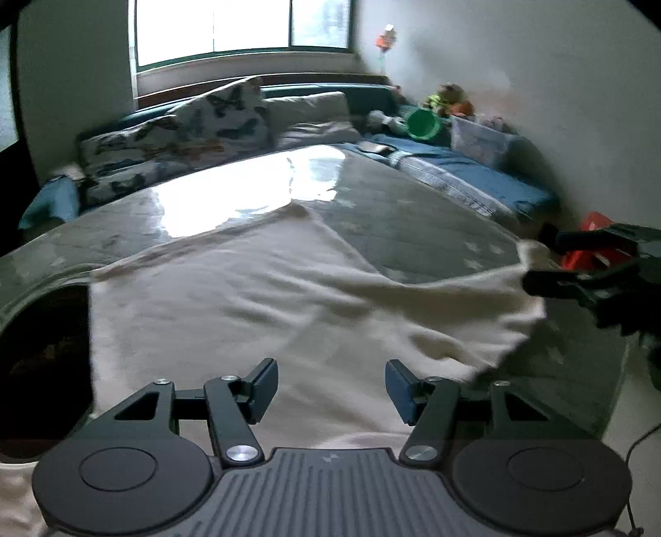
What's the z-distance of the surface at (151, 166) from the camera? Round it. about 134 centimeters
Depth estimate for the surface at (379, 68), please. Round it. about 231 centimeters
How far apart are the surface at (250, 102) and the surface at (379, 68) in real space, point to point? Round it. about 152 centimeters
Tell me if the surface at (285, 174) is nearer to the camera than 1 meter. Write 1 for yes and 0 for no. 1
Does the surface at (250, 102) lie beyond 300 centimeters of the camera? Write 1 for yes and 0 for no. 0
